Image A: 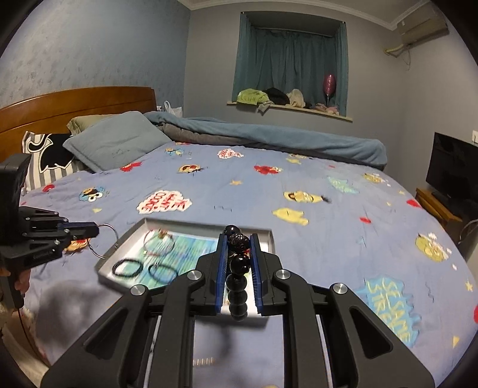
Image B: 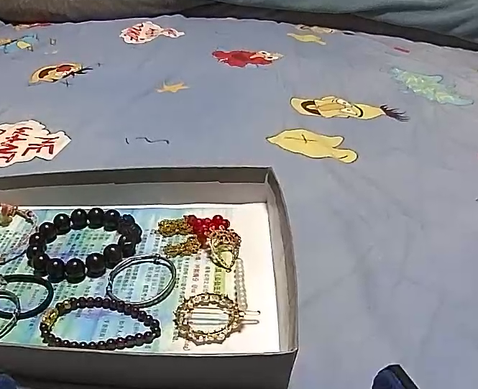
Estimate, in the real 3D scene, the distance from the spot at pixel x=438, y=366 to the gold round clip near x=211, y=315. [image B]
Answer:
Roughly 0.145 m.
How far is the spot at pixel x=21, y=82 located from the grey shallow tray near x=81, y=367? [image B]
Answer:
Estimated: 0.654 m.
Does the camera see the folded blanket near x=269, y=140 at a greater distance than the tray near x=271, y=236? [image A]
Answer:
yes
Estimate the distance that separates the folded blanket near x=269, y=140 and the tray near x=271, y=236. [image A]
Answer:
Somewhere around 0.932 m.
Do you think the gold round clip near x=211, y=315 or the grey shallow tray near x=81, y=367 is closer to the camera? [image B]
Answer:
That would be the grey shallow tray.
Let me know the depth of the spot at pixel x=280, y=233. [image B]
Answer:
About 0.314 m.
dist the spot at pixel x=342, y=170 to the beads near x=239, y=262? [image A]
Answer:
Roughly 0.953 m in a straight line.
